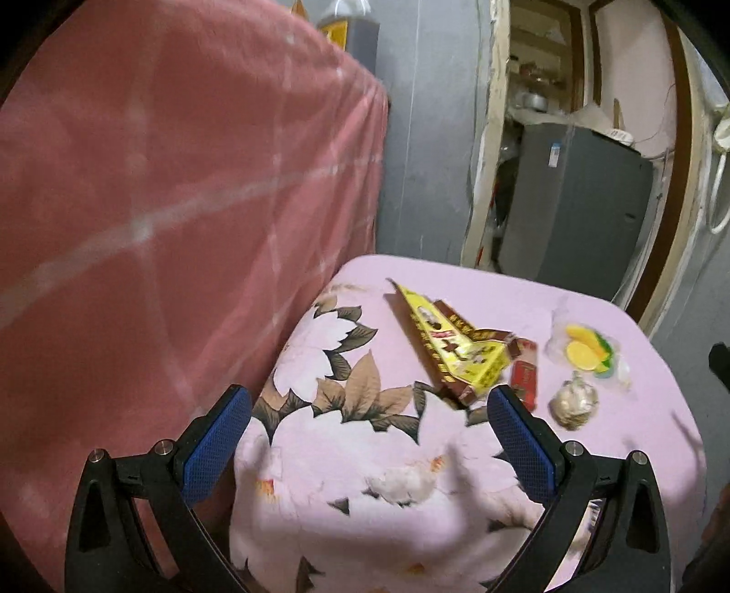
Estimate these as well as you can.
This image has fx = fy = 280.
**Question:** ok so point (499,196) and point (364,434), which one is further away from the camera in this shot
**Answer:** Point (499,196).

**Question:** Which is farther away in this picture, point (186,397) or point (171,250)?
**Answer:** Point (186,397).

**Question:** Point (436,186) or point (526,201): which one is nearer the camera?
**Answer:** Point (436,186).

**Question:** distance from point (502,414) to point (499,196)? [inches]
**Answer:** 62.0 inches.

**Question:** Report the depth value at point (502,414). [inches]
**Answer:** 3.6 inches.

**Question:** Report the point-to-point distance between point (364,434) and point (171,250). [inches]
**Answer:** 5.4 inches.

